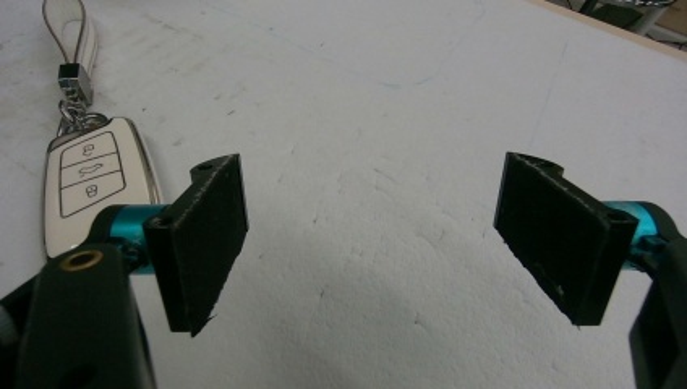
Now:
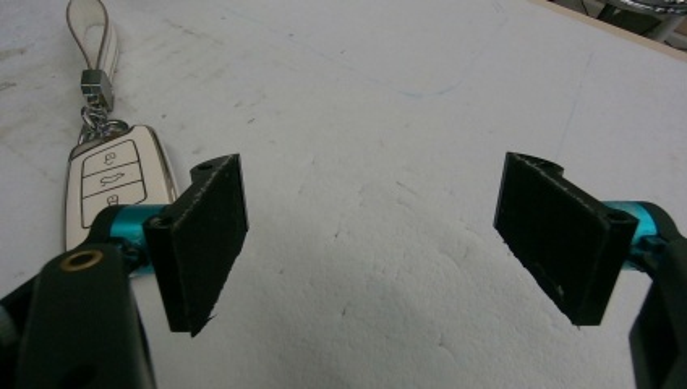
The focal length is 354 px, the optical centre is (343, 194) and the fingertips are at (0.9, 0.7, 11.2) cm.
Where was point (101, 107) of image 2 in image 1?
[80, 101]
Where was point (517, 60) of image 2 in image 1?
[495, 51]
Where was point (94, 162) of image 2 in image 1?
[73, 154]
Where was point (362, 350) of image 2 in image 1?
[339, 329]
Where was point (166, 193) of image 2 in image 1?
[145, 183]
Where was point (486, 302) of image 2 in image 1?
[461, 281]
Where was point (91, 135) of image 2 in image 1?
[70, 128]
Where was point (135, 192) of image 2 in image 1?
[114, 181]
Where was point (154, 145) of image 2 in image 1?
[133, 136]
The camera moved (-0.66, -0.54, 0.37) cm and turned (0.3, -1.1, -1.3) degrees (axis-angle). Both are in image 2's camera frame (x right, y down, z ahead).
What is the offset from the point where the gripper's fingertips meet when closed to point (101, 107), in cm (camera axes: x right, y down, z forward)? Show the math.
In image 1: (80, 101)
Lens distortion: small
Without the rotation = (80, 101) rotated by (-0.3, 1.1, 1.3) degrees = (93, 98)
Disparity in y = 98 - 107 = -9 px, too small to triangulate
Estimated depth ≈ 16.8 cm
Right of the camera = (x - centre x) × depth / focal length = (101 - 343) × 16.8 / 354 = -11.5 cm
Down from the camera = (y - centre y) × depth / focal length = (107 - 194) × 16.8 / 354 = -4.1 cm
From the fingertips = (right, down, depth) - fingertips = (-11.5, -4.1, 16.8) - (0.9, 0.7, 11.2) = (-12.4, -4.8, 5.6) cm
If I closed now, would that point be between the fingertips? no
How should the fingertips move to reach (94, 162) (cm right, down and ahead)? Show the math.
In image 1: (73, 154)
Lens distortion: small
Without the rotation = (73, 154) rotated by (-0.3, 1.1, 1.3) degrees = (85, 150)
Disparity in y = 150 - 162 = -12 px
Pixels from centre = 150 - 194 = -44 px
Depth = (focal length × move down - pixels from centre × move ahead) / disparity = (354 × (-0.54) - (-44) × 0.37) / (-12) = (-191.16 - (-16.28)) / (-12) = -174.88 / (-12) = 14.6 cm
Right of the camera = (x - centre x) × depth / focal length = (94 - 343) × 14.6 / 354 = -10.3 cm
Down from the camera = (y - centre y) × depth / focal length = (162 - 194) × 14.6 / 354 = -1.3 cm
From the fingertips = (right, down, depth) - fingertips = (-10.3, -1.3, 14.6) - (0.9, 0.7, 11.2) = (-11.2, -2.0, 3.4) cm
If I closed now, would that point be between the fingertips? no
